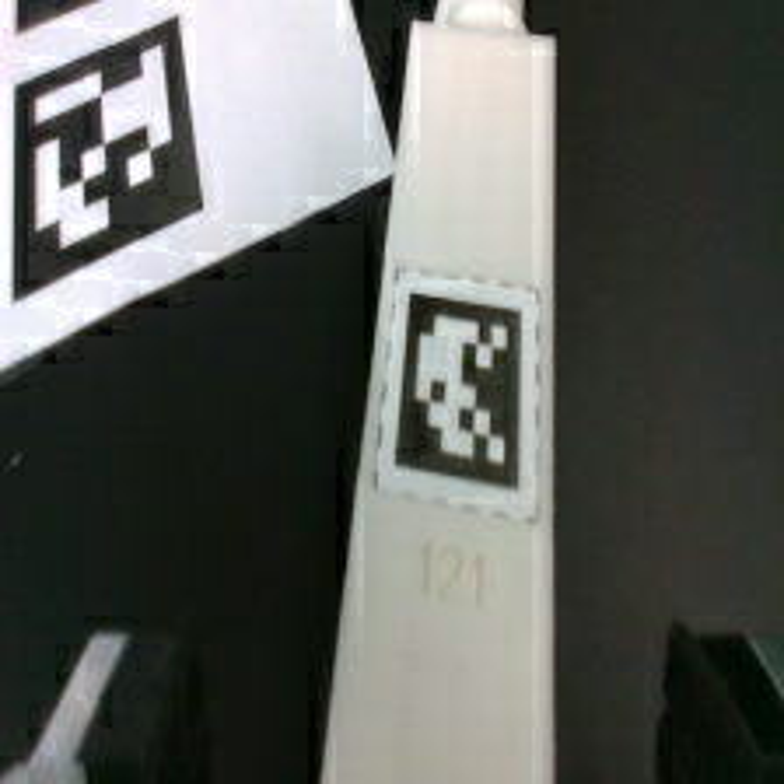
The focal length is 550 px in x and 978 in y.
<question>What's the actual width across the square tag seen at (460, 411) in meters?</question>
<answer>about 0.025 m</answer>
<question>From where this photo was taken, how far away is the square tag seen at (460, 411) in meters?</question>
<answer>about 0.090 m</answer>
